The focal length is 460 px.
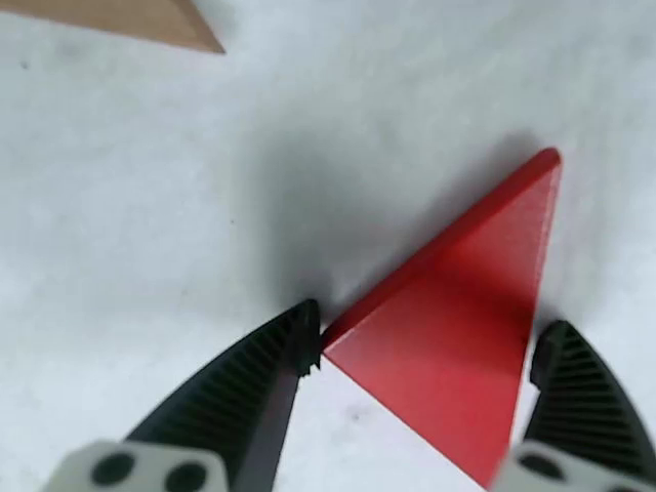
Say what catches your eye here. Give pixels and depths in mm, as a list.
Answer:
- red triangle [461, 338]: 129 mm

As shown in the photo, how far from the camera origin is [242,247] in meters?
0.131

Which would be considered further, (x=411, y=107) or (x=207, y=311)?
(x=207, y=311)

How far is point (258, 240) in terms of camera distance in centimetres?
13.0

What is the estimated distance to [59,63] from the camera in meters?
0.115

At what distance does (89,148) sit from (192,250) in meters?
0.037

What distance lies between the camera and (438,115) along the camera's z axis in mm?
115

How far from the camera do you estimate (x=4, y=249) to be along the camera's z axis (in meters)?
0.133

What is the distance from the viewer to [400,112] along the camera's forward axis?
11.5 centimetres

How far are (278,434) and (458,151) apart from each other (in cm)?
8.1

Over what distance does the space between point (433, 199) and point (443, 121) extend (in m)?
0.020

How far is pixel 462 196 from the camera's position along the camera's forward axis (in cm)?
12.3

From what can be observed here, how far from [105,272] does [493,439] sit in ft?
0.419

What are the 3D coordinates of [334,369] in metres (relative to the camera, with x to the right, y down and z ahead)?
(-0.001, 0.039, 0.145)

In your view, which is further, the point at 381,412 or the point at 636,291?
the point at 381,412

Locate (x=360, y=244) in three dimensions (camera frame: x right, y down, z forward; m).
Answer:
(0.006, -0.001, 0.130)

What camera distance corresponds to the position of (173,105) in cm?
11.7
